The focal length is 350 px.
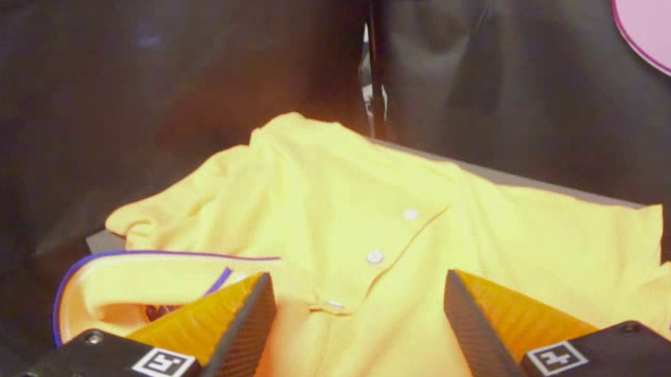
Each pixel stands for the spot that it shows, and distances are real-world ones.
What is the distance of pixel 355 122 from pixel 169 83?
357 mm

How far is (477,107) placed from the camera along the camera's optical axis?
47.9 centimetres

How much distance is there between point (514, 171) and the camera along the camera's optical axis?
491mm

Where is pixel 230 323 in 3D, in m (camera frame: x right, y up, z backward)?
(-0.037, -0.056, -0.111)

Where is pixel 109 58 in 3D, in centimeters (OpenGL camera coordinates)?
(-25.2, 14.8, -29.5)

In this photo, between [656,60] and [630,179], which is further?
[630,179]

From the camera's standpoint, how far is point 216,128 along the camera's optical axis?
1.430ft

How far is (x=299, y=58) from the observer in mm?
464

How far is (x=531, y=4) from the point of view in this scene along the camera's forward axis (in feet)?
1.084

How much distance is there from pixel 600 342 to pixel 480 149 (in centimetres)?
49.3

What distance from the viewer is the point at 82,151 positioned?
1.054 feet

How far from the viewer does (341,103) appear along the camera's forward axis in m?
0.574

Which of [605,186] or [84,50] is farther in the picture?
[605,186]

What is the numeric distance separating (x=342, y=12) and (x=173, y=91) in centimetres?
28.8

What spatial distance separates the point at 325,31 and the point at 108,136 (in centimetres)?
34.6

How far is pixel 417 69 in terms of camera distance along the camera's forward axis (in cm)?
51.8
